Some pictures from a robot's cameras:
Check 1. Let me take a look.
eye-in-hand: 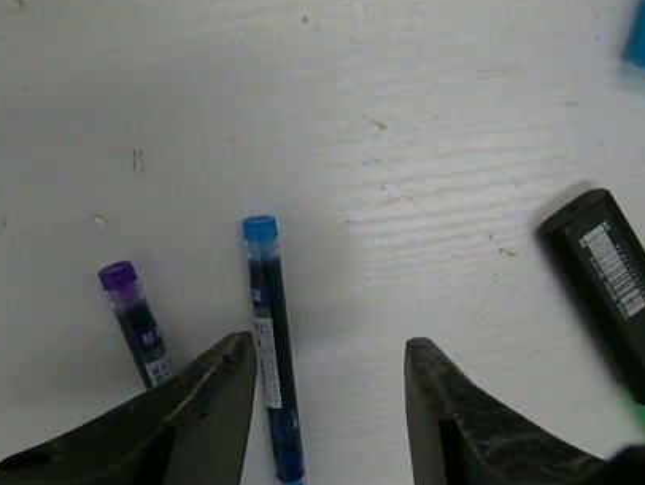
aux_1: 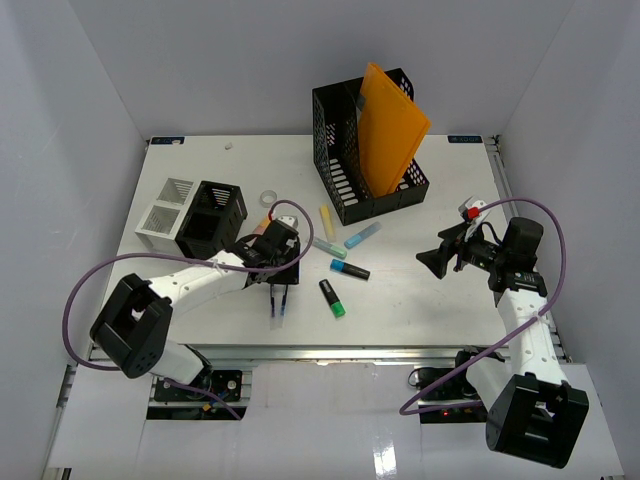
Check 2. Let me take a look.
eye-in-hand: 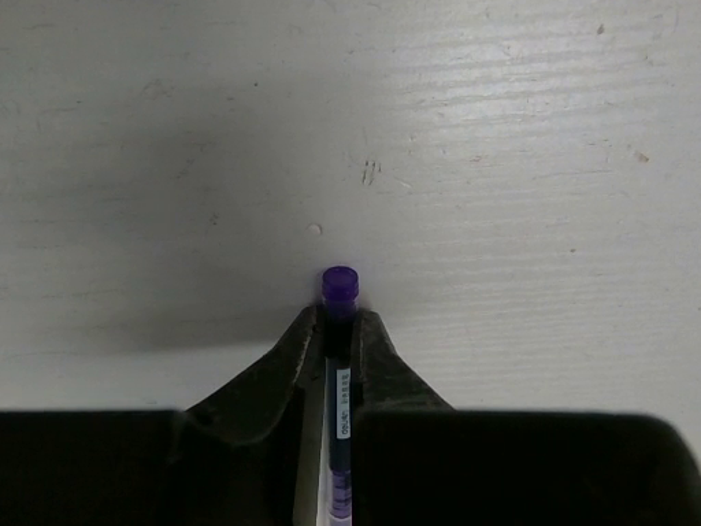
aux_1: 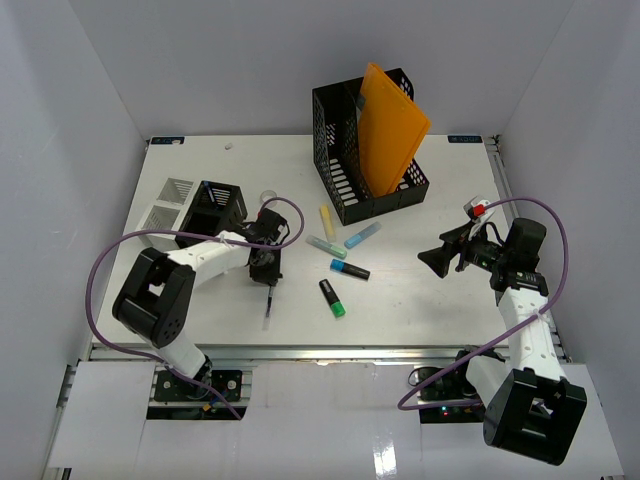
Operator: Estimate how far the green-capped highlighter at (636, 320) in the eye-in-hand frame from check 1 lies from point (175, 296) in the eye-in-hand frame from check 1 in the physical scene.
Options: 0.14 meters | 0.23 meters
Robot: 0.14 meters
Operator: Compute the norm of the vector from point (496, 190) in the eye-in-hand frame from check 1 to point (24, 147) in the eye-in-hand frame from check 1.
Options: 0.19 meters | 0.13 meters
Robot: 0.13 meters
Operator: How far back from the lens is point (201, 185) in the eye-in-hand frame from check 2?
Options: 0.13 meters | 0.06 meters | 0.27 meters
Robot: 0.13 meters
